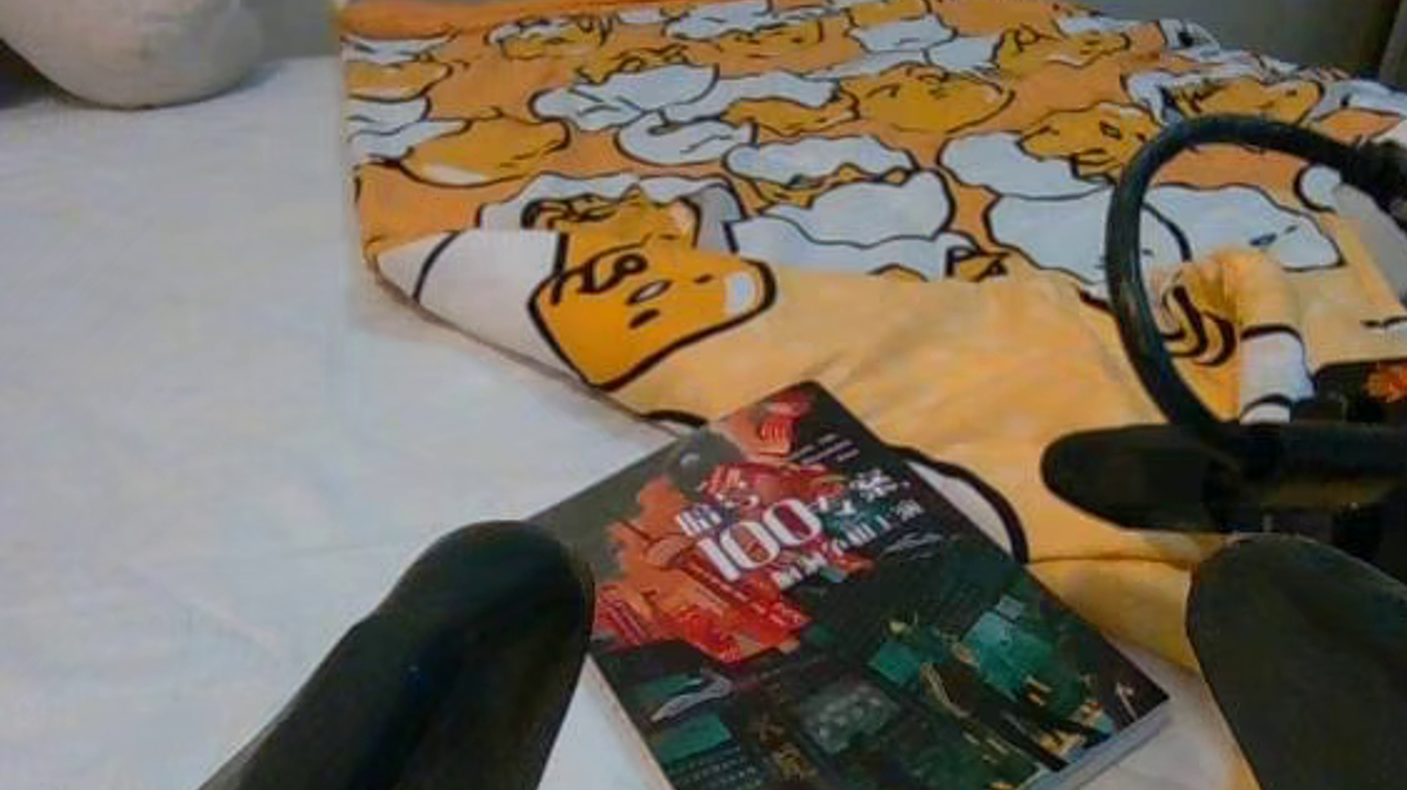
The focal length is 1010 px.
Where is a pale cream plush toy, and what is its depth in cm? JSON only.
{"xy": [131, 26], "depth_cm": 83.4}
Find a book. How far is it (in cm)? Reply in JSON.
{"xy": [858, 696], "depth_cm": 30.5}
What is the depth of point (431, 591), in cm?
7.9
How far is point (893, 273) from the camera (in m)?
0.539
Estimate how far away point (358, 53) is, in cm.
94.0
